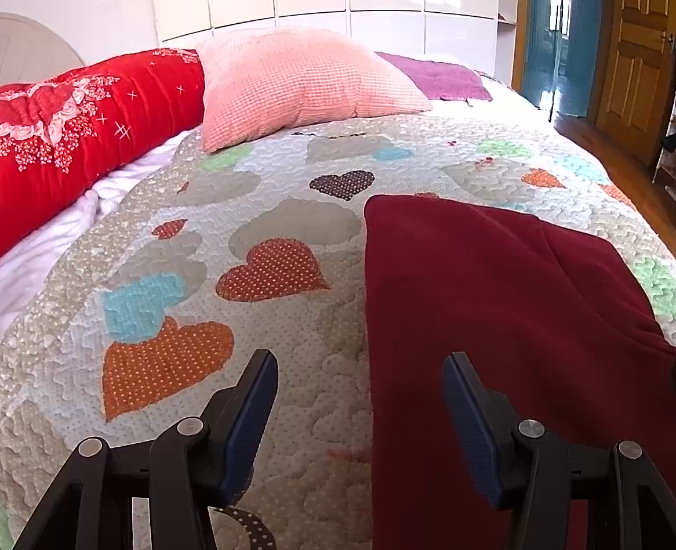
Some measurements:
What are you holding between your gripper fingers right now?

I don't appear to be holding anything.

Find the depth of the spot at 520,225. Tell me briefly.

22.5cm.

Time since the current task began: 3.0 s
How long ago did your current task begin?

3.0 seconds ago.

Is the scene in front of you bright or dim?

It is bright, with what looks like daylight across the room.

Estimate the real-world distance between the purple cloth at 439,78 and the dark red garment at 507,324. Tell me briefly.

About 82.1cm, straight-line.

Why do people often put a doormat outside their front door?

It lets people wipe dirt and water off their shoes before they come inside.

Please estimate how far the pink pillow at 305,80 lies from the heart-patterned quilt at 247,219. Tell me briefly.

Somewhere around 30.0cm.

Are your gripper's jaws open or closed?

They look open.

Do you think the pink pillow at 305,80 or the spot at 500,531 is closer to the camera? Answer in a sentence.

The nearer one is the spot at 500,531.

